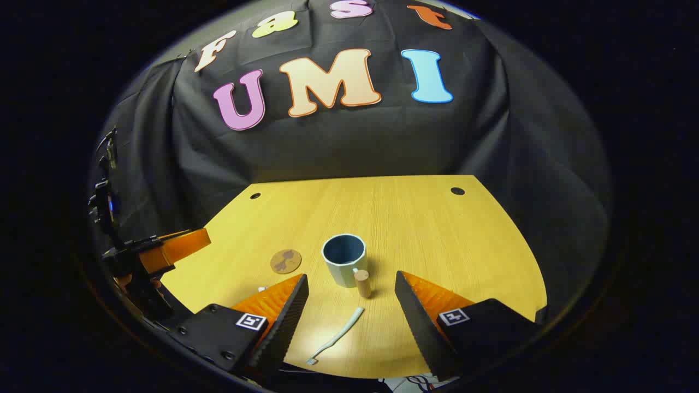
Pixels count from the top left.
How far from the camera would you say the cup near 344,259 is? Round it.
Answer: Close to 36 cm.
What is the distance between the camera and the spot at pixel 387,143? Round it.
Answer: The depth is 67 cm.
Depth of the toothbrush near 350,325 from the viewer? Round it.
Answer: Approximately 24 cm.
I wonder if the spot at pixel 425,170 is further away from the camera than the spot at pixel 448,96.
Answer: Yes
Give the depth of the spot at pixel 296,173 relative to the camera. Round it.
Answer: The depth is 79 cm.
